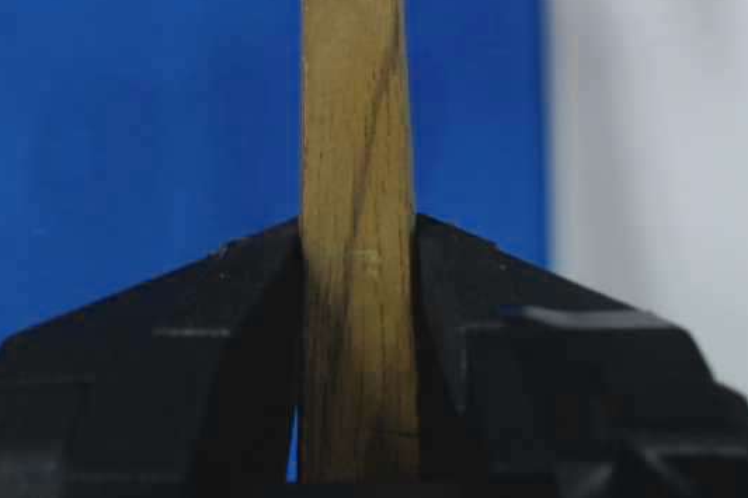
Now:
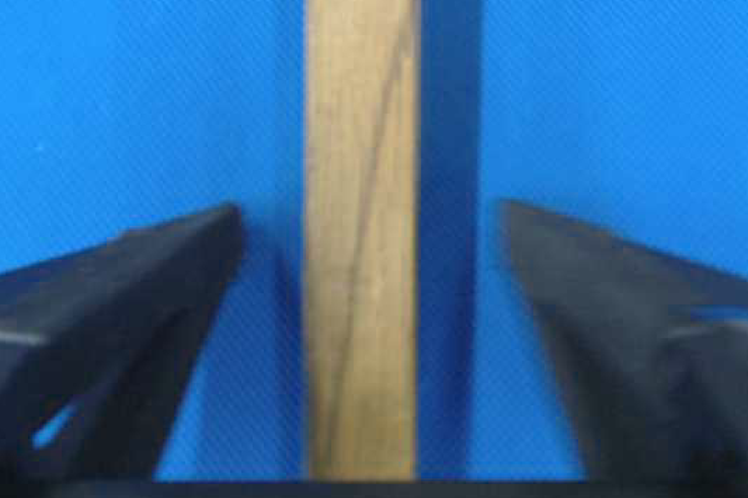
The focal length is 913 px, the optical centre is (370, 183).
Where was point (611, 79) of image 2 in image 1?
hidden
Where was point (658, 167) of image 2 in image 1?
hidden
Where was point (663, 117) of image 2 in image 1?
hidden
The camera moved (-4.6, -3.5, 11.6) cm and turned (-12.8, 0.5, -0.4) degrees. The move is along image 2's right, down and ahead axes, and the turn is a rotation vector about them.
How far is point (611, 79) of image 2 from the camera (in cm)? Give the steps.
Same point in image 1: hidden, so can't triangulate
Depth by eye ≈ 16.9 cm
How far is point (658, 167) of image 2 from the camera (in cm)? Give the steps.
Same point in image 1: hidden, so can't triangulate
Depth by eye ≈ 16.6 cm
